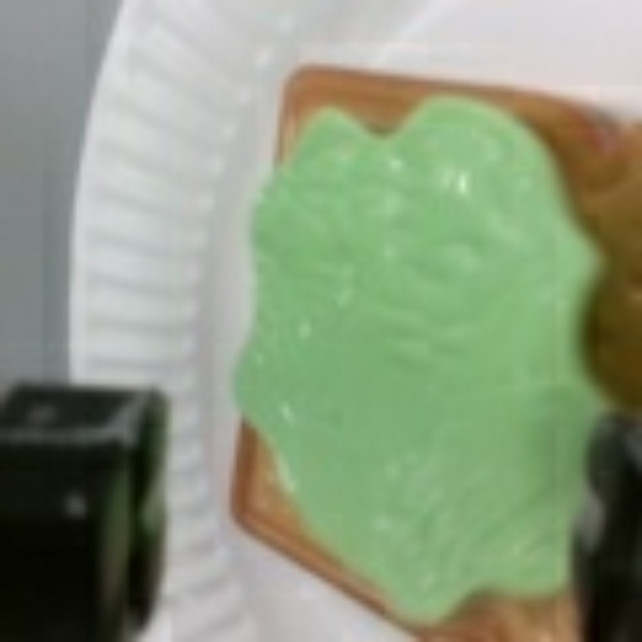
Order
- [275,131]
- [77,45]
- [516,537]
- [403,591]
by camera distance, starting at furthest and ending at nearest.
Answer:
[77,45] → [275,131] → [403,591] → [516,537]

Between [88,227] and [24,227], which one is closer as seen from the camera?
[88,227]

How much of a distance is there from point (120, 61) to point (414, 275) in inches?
3.56

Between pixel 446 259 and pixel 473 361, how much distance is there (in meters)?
0.012

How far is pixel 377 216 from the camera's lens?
0.314 feet

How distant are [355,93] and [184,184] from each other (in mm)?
48

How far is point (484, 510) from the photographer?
0.091 m

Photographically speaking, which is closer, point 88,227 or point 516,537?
point 516,537

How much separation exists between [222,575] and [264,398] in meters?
0.073

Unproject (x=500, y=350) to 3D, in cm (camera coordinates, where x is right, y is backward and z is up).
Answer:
(1.7, -8.8, 0.0)

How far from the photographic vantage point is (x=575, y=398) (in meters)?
0.084

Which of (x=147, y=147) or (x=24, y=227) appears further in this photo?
(x=24, y=227)

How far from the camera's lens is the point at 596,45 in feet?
0.377

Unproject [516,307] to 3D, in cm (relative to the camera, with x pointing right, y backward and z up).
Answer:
(1.8, -8.7, 0.4)

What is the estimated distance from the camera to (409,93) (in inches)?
4.61

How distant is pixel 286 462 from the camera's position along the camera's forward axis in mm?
110

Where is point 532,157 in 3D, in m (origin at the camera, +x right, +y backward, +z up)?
(0.022, -0.095, 0.022)

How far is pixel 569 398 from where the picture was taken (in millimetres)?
84

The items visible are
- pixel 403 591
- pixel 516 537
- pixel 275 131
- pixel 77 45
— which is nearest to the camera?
pixel 516 537

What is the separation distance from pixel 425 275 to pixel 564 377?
0.019 meters

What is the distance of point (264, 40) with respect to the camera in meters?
0.142

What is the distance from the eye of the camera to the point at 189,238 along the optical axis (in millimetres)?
160

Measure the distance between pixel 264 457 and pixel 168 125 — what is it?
0.213 feet
